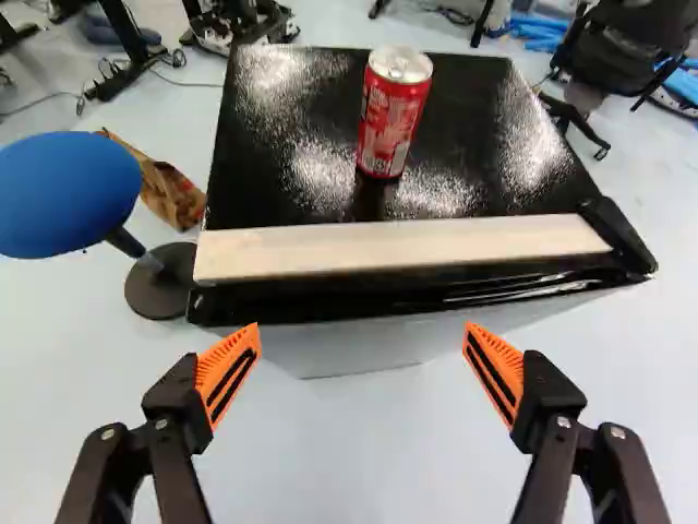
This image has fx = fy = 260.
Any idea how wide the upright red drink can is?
I'd say 5.7 centimetres.
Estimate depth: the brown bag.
Its depth is about 92.9 centimetres.
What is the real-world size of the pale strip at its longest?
Estimated 42.4 centimetres.
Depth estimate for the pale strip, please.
The camera is 25.8 centimetres from the pale strip.
